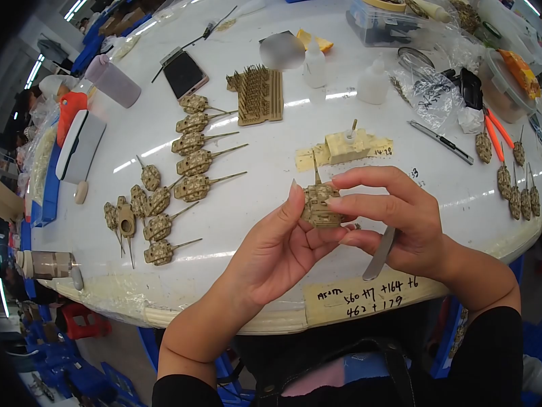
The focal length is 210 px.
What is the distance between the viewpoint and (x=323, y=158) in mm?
269

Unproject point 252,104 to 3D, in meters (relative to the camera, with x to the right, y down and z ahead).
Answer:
(-0.031, -0.154, 0.300)

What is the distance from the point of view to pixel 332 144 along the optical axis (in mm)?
237

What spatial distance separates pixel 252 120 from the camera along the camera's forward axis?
11.78 inches

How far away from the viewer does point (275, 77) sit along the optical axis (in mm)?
309

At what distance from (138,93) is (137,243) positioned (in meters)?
0.368

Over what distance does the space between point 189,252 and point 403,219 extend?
0.936ft

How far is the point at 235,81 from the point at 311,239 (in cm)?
29.5

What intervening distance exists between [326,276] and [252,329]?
12.8cm

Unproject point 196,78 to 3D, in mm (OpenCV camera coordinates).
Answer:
(-153, -248, 342)

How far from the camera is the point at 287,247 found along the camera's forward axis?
7.74 inches

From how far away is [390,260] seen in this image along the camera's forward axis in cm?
13.9

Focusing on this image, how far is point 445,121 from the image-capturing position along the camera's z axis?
22.0 cm

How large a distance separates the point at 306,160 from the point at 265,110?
10.5cm

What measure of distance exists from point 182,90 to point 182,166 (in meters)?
0.177

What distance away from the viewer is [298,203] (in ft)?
0.526

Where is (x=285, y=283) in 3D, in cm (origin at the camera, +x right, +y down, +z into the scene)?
(1.2, 7.2, 17.9)

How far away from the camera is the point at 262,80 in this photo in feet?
1.012
